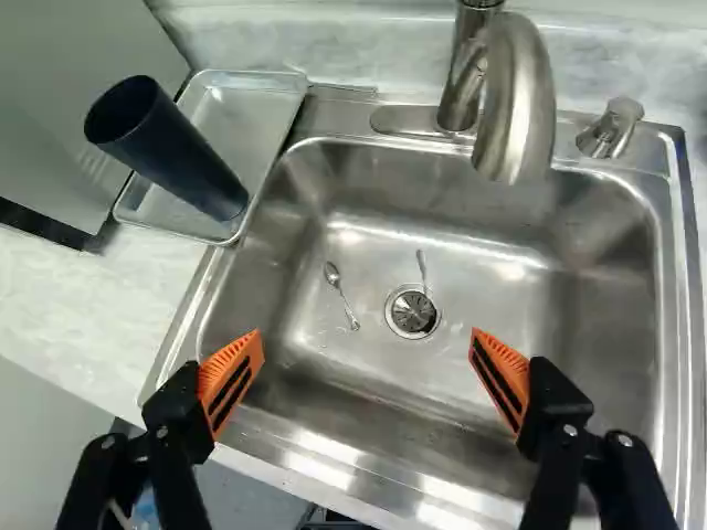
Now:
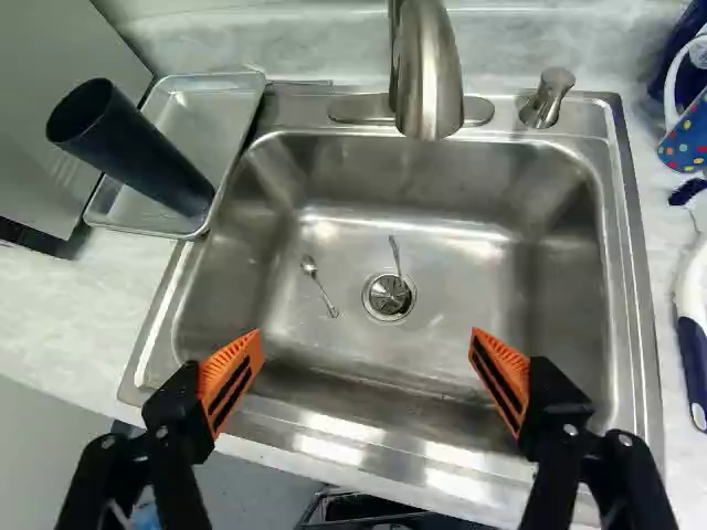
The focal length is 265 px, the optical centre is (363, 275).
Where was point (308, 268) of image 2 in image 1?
[332, 277]
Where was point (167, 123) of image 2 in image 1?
[202, 119]
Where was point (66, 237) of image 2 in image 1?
[94, 233]
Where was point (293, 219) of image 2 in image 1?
[320, 225]
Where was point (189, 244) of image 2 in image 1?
[219, 250]
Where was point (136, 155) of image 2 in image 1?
[176, 159]
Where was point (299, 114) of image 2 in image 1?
[340, 120]
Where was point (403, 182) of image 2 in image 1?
[440, 198]
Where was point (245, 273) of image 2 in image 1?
[268, 277]
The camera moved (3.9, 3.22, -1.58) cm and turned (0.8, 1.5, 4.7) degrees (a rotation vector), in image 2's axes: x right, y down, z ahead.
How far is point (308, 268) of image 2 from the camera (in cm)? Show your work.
Same point in image 1: (332, 277)
Lens distortion: small
Corrected for the turn = (332, 277) rotated by (-0.8, -1.5, -4.7) degrees = (325, 284)
Parallax in x = 325 - 308 = 17 px
Pixels from centre = 325 - 363 = -38 px
Depth = (focal length * move right - pixels from centre * move ahead) / parallax = (265 * 3.9 - (-38) * (-1.58)) / 17 = (1033.5 - 60.04) / 17 = 973.46 / 17 = 57.3 cm
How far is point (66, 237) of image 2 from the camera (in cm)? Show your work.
Same point in image 1: (94, 233)
Lens distortion: too large to triangulate
Estimated depth ≈ 39.5 cm
